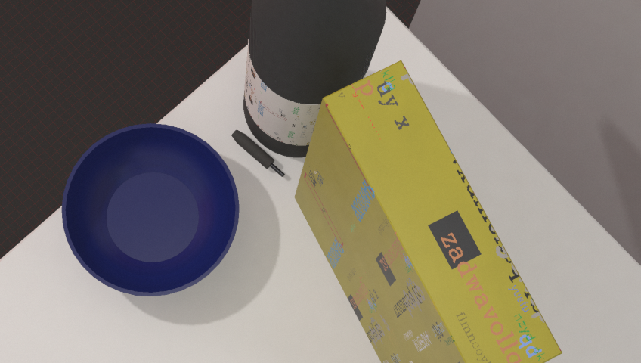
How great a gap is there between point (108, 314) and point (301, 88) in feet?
0.88

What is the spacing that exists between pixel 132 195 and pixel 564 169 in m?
0.75

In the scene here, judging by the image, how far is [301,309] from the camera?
106.1cm

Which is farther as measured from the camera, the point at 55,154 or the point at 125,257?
the point at 55,154

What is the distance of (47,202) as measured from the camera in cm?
175.8

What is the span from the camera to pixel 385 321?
955 millimetres

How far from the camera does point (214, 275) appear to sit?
106.2cm

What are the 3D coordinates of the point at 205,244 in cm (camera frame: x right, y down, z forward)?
(-9.0, 5.0, 105.4)

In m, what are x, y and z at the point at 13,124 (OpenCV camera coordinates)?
(-0.407, -0.076, 1.777)

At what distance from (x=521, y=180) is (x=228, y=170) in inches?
9.56

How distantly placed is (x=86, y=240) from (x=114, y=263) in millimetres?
28

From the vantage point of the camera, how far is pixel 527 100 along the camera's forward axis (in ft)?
5.26

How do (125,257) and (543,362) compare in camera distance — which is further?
(125,257)

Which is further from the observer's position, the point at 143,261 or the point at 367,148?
the point at 143,261

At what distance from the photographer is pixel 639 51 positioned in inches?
51.10

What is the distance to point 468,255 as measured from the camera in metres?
0.79

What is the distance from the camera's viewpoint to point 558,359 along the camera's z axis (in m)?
1.07
